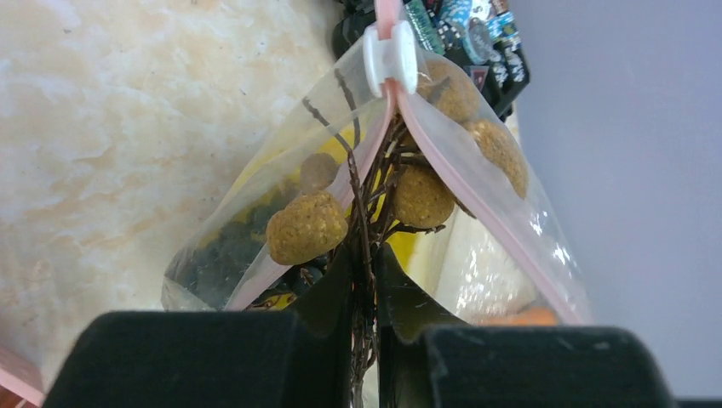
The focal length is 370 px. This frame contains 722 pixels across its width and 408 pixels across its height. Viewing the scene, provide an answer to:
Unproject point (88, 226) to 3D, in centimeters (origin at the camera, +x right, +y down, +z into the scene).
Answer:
(-20.1, 1.6, 26.2)

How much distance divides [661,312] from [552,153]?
0.327 m

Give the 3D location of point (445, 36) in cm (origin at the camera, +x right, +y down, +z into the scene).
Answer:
(9.3, -19.9, 43.3)

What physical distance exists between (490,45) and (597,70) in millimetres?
258

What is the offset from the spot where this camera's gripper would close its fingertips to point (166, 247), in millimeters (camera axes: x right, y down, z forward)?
(-161, 16, 144)

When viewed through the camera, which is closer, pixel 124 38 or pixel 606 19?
pixel 124 38

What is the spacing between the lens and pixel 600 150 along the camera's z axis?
64.5cm

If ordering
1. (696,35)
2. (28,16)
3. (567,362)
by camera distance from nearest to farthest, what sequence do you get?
(567,362), (28,16), (696,35)

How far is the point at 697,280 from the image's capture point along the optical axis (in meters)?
0.573

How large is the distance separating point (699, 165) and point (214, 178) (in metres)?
0.676

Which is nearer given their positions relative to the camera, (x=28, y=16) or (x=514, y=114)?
(x=28, y=16)

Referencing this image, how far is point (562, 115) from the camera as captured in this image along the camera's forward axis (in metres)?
0.685

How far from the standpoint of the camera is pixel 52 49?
0.836ft

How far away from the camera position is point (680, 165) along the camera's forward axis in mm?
565

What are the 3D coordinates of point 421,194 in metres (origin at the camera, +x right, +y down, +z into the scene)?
(0.016, -0.003, 0.112)

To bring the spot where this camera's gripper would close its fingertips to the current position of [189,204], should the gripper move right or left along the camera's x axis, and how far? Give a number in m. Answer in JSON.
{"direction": "left", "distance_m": 0.149}

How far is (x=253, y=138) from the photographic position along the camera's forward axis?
1.136ft

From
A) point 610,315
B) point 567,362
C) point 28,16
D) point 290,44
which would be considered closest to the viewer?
point 567,362

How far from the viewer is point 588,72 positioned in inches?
25.21

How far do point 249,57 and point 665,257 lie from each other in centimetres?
69.1

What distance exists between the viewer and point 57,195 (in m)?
0.252

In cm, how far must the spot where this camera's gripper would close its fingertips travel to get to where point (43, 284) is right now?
24.0

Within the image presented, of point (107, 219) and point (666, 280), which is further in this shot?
point (666, 280)

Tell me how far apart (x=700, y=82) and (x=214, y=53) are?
2.173 feet

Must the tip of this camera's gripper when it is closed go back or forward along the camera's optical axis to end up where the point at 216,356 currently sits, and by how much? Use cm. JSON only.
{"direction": "back", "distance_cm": 11.4}

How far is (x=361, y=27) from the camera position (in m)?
0.375

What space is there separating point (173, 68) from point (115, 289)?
0.182 metres
